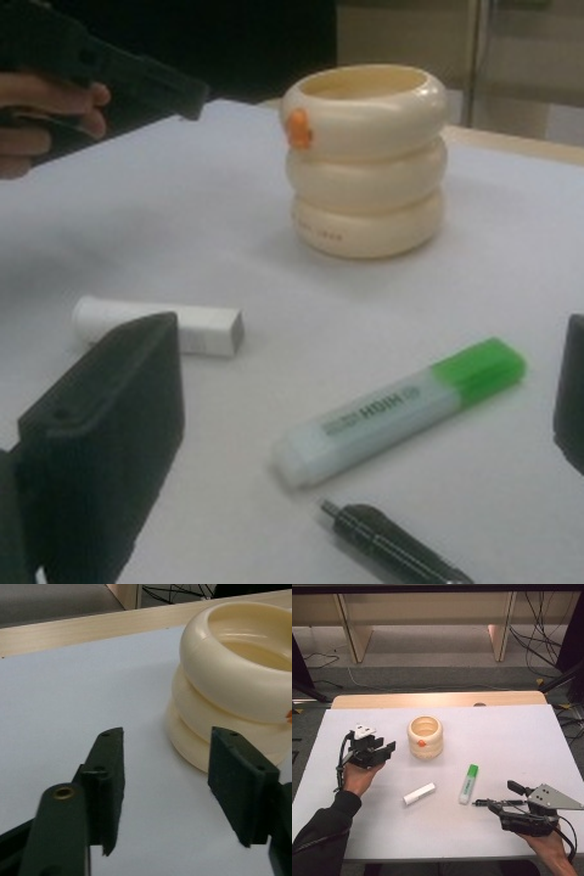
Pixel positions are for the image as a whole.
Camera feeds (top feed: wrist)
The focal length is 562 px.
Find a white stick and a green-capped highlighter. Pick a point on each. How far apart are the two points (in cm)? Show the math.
White stick: pixel (209, 330), depth ≈ 28.6 cm
Green-capped highlighter: pixel (397, 410), depth ≈ 23.4 cm
Offset across the image ≈ 9.4 cm
Depth offset = 28.6 - 23.4 = 5.2 cm
Straight-line distance = √(offset across the image² + depth offset²) = √(9.4² + 5.2²) = 10.7 cm
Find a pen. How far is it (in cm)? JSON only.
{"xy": [402, 562], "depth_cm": 18.6}
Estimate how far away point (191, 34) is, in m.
1.044
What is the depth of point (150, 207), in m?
0.451
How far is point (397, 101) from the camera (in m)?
0.304
